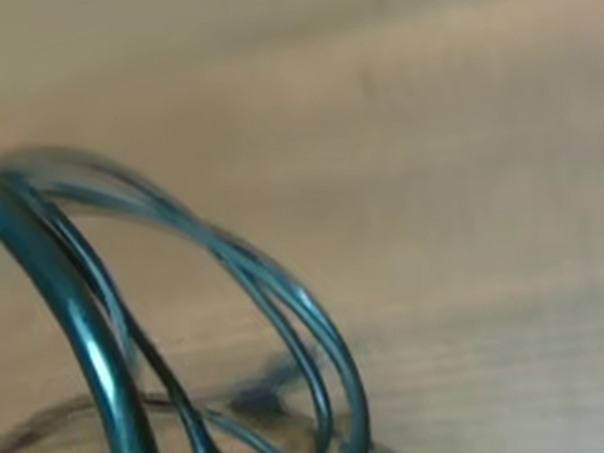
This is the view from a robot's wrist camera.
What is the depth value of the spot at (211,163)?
Close to 0.564 metres.
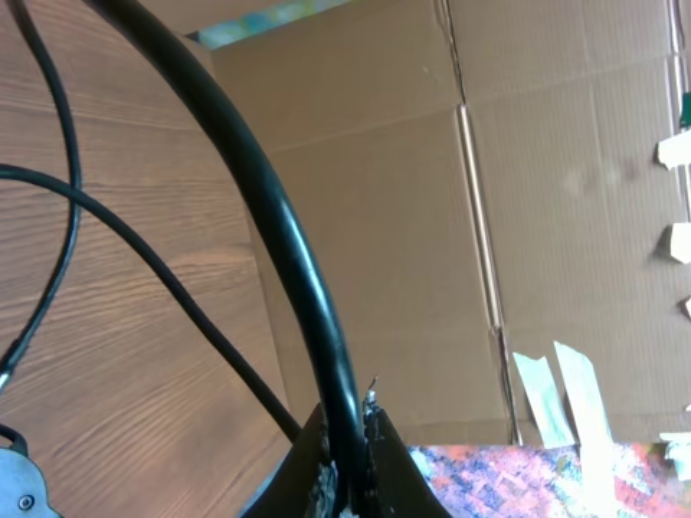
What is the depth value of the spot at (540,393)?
Close to 0.790 metres.
